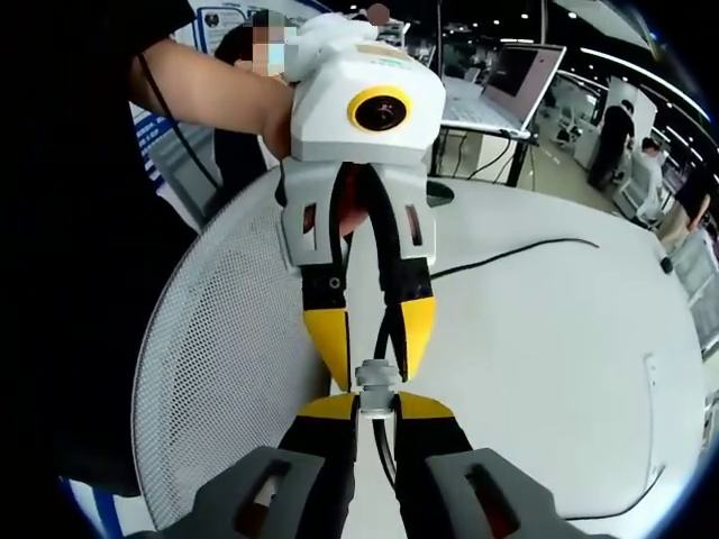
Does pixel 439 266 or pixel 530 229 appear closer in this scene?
pixel 439 266

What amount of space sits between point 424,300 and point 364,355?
0.541 feet

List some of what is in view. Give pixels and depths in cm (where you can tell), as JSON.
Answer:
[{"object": "gland", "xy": [376, 381], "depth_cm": 10.8}, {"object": "cable", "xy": [383, 329]}]

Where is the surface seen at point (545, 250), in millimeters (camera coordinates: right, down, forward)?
(323, -51, 347)

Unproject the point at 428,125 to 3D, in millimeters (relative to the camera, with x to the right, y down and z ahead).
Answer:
(28, -73, 94)

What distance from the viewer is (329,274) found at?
11.2 cm

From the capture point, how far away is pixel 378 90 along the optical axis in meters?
0.07

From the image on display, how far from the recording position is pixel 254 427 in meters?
0.18

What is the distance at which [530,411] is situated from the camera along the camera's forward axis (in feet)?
0.67

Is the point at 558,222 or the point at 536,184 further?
the point at 536,184

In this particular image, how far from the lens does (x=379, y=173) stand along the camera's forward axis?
0.13m

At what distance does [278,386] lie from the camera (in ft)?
0.73

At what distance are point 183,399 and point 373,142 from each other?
221mm

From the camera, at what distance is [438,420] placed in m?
0.08

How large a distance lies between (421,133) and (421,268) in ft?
0.23

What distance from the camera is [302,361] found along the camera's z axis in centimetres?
26.1

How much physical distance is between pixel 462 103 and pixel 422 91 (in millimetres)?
579

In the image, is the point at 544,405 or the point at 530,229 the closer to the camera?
the point at 544,405
